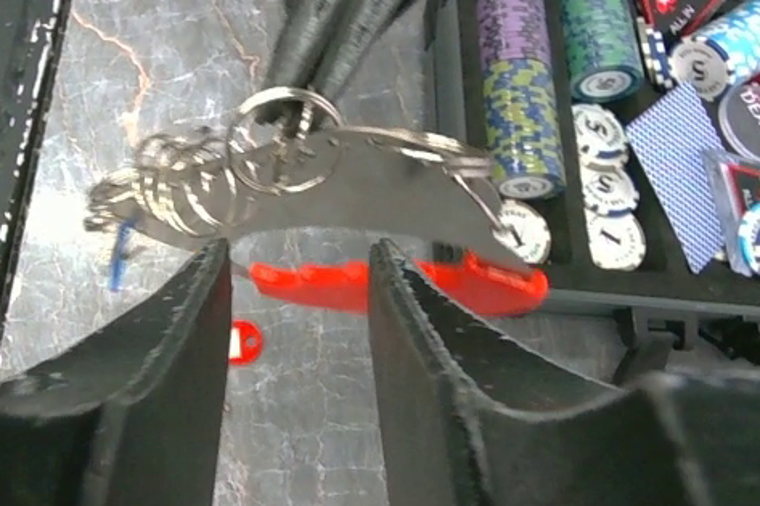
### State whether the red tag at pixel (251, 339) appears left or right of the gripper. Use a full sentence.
From the hand's current position, the red tag at pixel (251, 339) is to the left.

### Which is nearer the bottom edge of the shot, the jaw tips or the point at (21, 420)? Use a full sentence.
The point at (21, 420) is nearer the bottom of the shot than the jaw tips.

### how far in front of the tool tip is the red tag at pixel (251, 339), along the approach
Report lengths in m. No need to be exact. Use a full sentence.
In the gripper's forward direction, the gap from the tips to the red tag at pixel (251, 339) measures 0.08 m.

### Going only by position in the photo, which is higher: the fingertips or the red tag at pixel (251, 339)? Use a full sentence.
In the photo, the fingertips appear higher than the red tag at pixel (251, 339).

